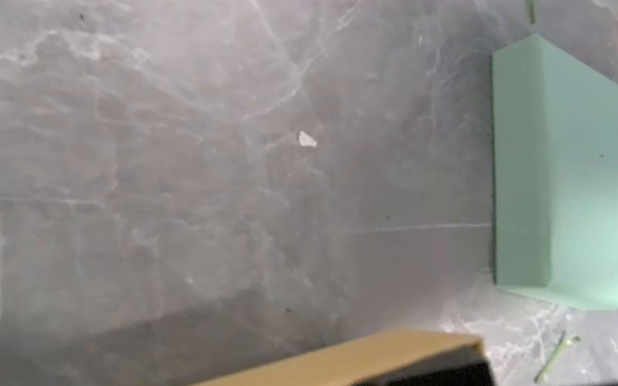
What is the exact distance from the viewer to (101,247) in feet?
0.304

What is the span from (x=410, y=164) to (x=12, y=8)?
0.112 m

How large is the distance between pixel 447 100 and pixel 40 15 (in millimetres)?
125

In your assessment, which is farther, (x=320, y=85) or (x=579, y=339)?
(x=579, y=339)

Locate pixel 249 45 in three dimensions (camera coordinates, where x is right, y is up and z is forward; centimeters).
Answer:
(-1.6, 3.4, 12.6)

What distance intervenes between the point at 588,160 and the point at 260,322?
126 millimetres

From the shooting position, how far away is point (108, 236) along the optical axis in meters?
0.094

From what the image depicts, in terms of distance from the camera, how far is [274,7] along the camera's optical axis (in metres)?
0.133

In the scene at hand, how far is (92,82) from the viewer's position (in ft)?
0.318

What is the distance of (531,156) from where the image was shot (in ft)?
0.573

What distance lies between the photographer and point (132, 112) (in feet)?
0.334

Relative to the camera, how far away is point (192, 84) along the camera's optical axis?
11.3 cm

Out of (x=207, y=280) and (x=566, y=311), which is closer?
(x=207, y=280)

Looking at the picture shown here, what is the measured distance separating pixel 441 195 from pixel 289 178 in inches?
2.23

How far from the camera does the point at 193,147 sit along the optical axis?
110mm

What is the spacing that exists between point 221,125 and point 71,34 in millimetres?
38

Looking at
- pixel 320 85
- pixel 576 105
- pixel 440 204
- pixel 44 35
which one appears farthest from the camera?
pixel 576 105

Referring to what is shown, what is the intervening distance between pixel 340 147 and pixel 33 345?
0.089 metres

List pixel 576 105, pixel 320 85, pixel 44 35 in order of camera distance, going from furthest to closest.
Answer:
pixel 576 105 > pixel 320 85 > pixel 44 35

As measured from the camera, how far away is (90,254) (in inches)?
3.58

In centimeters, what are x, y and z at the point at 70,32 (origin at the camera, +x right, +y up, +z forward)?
(-5.0, 3.1, 9.6)

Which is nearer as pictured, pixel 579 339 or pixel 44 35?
pixel 44 35

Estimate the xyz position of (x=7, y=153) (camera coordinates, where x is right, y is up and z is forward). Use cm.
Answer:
(-5.7, 0.7, 8.4)
